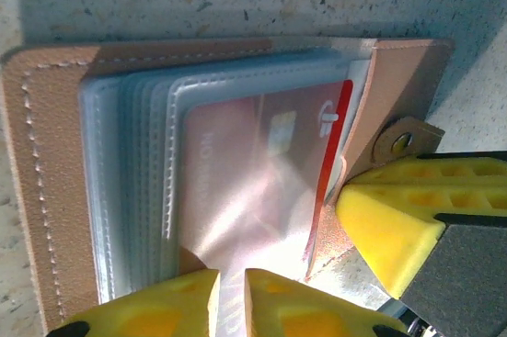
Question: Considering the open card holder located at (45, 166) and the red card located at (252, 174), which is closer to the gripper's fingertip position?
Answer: The red card.

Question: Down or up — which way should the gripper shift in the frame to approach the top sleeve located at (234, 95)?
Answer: Up.

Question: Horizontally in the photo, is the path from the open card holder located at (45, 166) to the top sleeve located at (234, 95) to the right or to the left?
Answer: Right.

